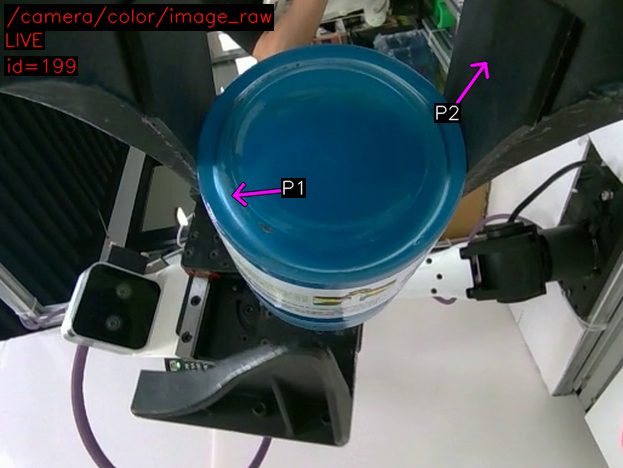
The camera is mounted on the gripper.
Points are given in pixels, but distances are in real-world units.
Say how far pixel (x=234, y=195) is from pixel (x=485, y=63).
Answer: 2.5 inches
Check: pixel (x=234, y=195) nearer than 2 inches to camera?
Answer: no
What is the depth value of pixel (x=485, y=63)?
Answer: 4.1 inches
